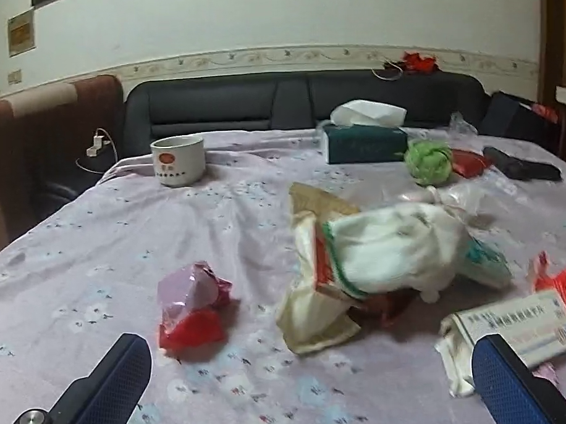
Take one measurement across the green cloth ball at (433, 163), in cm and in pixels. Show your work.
Physical span ≈ 7.1 cm
Edges: (405, 163), (451, 163)
Span in pixels = 451 − 405 = 46 px
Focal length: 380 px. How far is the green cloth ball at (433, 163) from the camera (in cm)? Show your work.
Distance from the camera = focal length × physical span / span in pixels = 380 × 7.1 / 46 = 58.7 cm
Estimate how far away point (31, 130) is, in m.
1.285
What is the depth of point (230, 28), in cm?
178.3
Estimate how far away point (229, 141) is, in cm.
74.7
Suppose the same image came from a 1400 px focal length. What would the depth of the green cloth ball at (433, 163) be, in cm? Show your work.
Distance from the camera = focal length × physical span / span in pixels = 1400 × 7.1 / 46 = 216.1 cm
